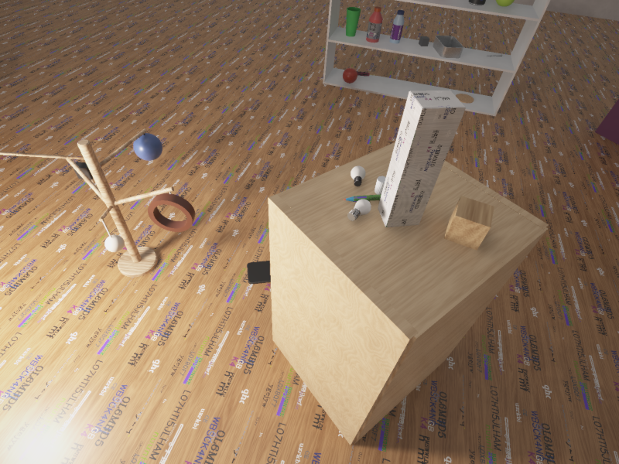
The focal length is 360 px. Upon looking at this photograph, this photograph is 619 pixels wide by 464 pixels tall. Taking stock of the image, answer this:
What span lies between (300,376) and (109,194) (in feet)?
1.94

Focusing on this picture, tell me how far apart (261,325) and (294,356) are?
14.8 cm

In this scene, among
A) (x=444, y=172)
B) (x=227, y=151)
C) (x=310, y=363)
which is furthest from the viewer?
(x=227, y=151)

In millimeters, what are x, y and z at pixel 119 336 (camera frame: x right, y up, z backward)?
(-449, -248, -852)

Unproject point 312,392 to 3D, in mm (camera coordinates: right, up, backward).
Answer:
(8, -348, -781)

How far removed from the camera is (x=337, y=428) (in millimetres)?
745

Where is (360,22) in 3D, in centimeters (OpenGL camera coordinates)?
(36.2, 147.9, -253.8)

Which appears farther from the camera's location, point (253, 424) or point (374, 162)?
point (253, 424)

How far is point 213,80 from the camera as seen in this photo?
179.2cm

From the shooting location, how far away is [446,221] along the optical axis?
52.5 cm

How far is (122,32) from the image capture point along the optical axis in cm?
215.0

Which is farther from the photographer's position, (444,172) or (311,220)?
(444,172)

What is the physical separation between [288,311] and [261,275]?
0.32 m

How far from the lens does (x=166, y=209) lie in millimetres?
1153

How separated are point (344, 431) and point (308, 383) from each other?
119 mm

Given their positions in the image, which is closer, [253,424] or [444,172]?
[444,172]

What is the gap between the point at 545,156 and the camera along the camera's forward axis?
58.81 inches

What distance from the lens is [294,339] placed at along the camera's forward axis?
0.73 metres

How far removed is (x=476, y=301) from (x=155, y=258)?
82.1cm

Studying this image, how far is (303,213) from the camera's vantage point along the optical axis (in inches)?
20.45

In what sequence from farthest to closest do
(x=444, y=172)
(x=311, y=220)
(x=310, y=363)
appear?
(x=310, y=363), (x=444, y=172), (x=311, y=220)

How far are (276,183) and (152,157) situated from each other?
18.57 inches

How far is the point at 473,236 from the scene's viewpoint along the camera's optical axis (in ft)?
1.56
